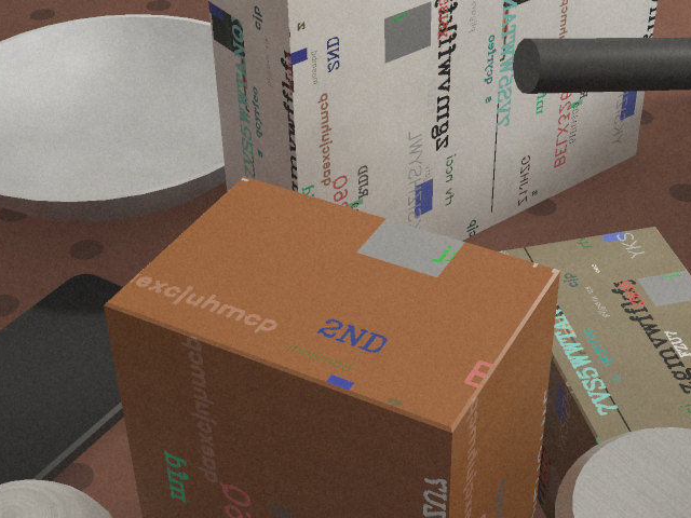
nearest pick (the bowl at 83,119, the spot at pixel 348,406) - the spot at pixel 348,406
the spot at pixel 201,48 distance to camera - 690 mm
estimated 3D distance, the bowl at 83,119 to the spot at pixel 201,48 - 76 mm
